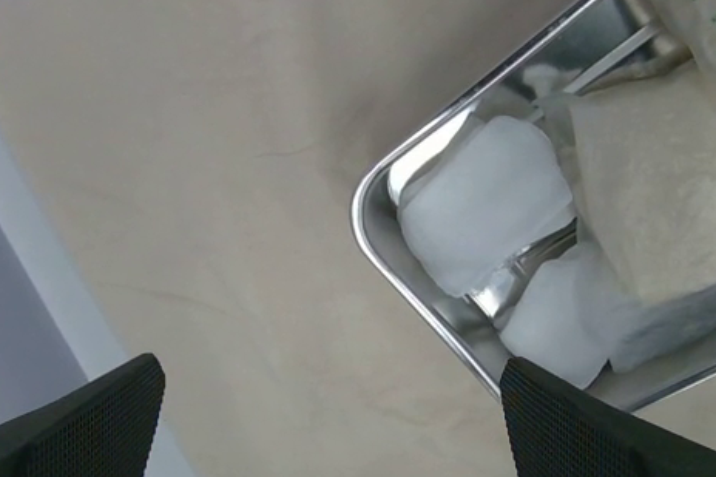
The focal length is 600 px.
Prompt: Does the ray from the fingers go within 1 inch of the beige cloth near (196, 77)? Write 1 for yes and 0 for no.
Response: 0

Prompt: How far ahead, along the approach direction, is the beige cloth near (196, 77) from the gripper fingers in inches? Round it. Write numbers in words.
Response: Seven inches.

Prompt: Along the gripper's pointing direction, would the tray near (608, 39) lie beyond a 4 inches advance? Write 1 for yes and 0 for no.
Response: 1

Prompt: Where does the tray near (608, 39) sit laterally compared with the fingertips in inches? Round it. Write numbers in words.
Response: Right: four inches.

